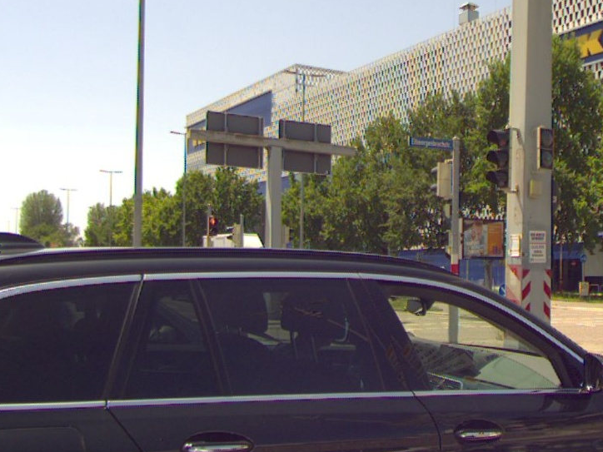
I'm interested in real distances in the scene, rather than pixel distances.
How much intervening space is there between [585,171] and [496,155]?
4953cm

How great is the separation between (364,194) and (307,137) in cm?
5090

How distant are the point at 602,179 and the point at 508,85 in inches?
1751

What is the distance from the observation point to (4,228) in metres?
2.88

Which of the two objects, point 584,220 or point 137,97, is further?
point 584,220

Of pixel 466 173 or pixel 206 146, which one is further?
pixel 466 173

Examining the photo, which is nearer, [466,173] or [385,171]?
[466,173]

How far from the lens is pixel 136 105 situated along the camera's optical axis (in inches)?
926

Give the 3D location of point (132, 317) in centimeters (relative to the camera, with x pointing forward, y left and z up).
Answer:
(244, 50, -26)

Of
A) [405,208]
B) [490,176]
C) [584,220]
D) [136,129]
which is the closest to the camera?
[490,176]

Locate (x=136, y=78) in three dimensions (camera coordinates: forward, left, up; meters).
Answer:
(23.56, 4.66, 4.00)

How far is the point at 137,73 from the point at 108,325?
21951 millimetres

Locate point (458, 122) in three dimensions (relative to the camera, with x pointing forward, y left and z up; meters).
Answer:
(78.09, -15.00, 9.40)

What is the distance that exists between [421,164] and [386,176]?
3.52 meters

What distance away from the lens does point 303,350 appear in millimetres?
3813

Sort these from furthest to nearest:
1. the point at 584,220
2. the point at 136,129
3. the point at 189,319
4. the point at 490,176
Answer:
the point at 584,220, the point at 136,129, the point at 490,176, the point at 189,319

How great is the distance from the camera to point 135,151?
23466 millimetres

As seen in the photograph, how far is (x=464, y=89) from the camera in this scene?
75016mm

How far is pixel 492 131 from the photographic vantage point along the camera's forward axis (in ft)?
36.7

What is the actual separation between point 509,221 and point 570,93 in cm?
5276

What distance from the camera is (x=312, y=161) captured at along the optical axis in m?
29.7

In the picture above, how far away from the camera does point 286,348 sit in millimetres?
3862

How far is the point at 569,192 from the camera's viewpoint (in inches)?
2144
